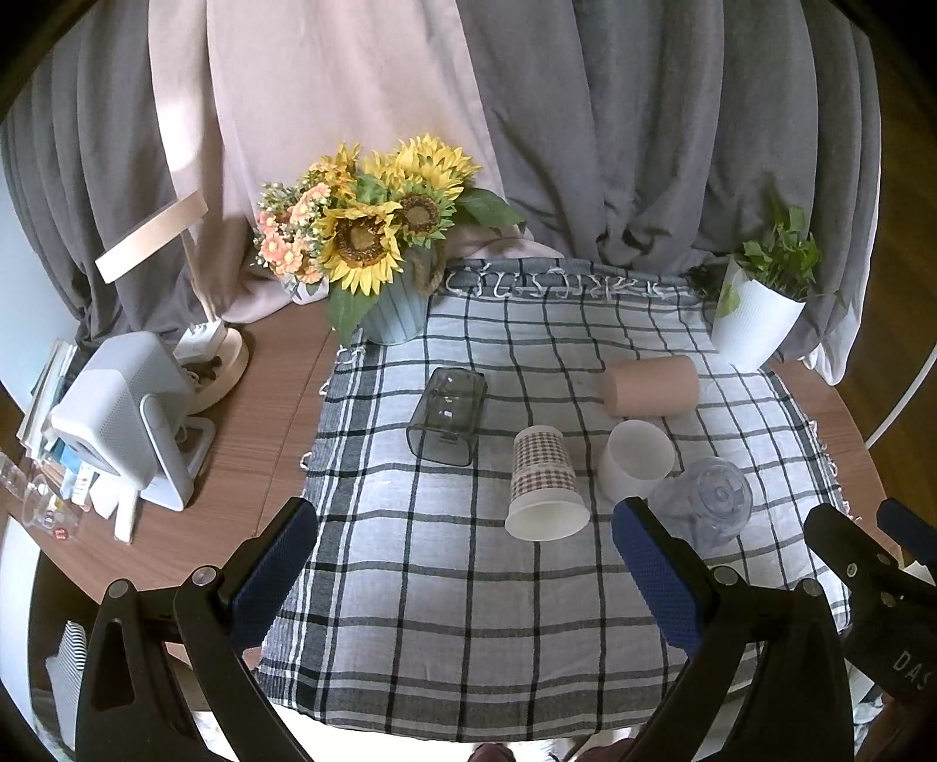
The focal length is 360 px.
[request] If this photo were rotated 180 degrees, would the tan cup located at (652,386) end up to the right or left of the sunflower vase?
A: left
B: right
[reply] A
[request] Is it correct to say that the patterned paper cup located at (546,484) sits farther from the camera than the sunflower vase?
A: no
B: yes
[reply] A
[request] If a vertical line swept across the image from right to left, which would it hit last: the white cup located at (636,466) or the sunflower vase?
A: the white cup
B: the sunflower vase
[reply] B
